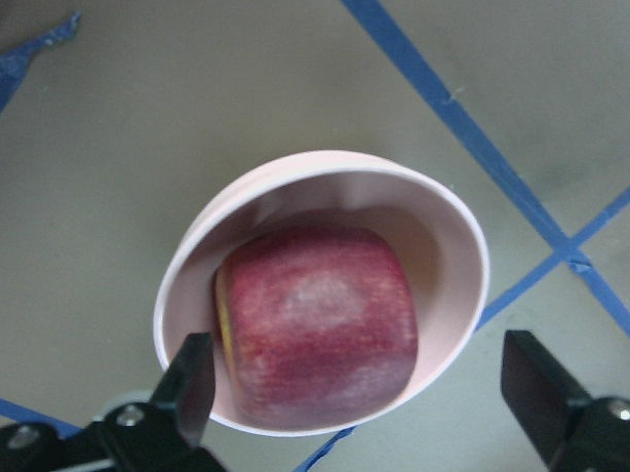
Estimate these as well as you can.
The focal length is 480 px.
Which one's further back, the point at (8, 386) or the point at (131, 89)? Answer in a sentence. The point at (8, 386) lies farther out.
Which is the far one, the point at (33, 233) or the point at (57, 437)? Answer in a sentence. The point at (33, 233) is farther.
Estimate the camera's range to the point at (28, 199). (Unit: cm) Answer in a sentence. It's 18.3 cm away.
How far away from the viewer does the point at (345, 369) sit? (Unit: cm) Answer in a sentence. The depth is 16.4 cm.
